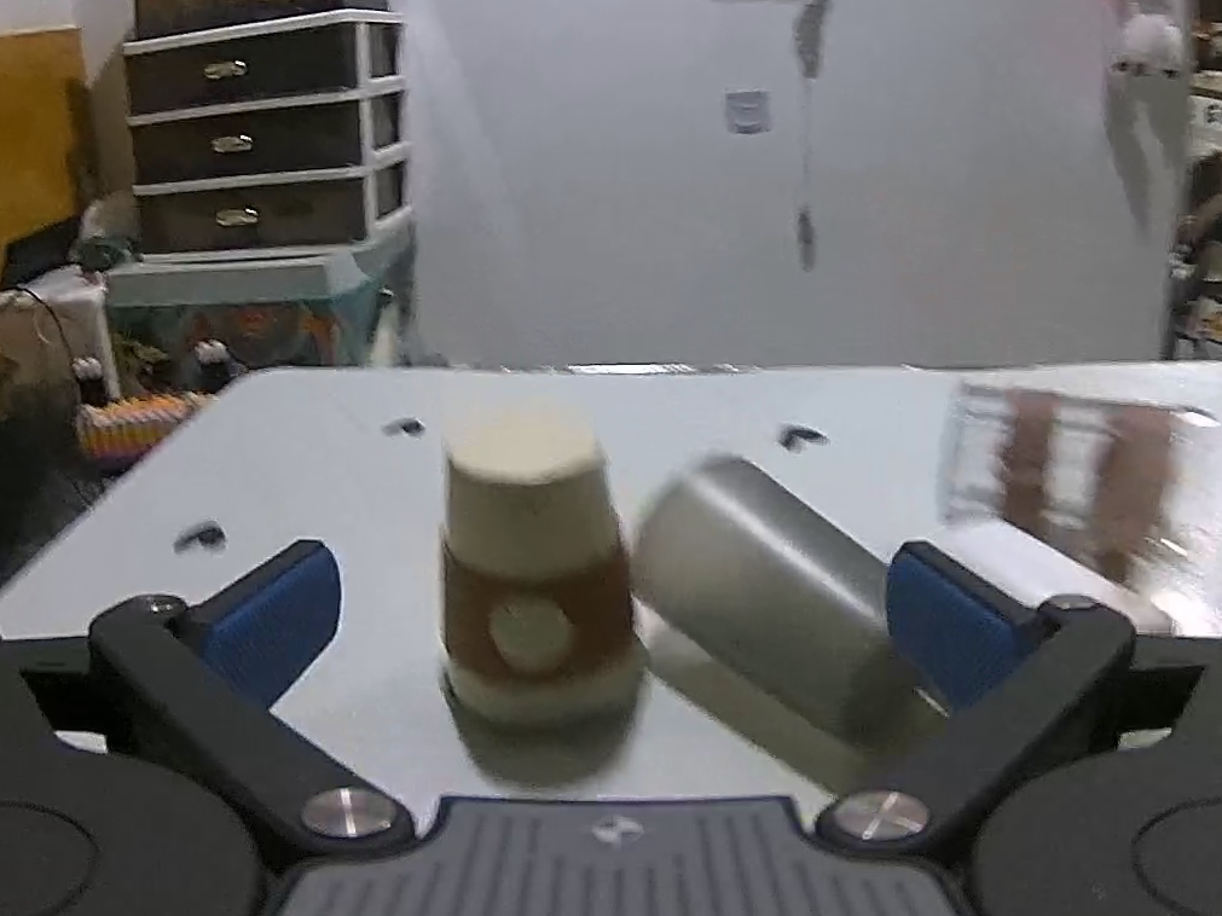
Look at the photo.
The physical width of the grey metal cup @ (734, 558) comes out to 6.6 centimetres.
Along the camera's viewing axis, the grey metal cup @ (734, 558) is 32.4 centimetres out.
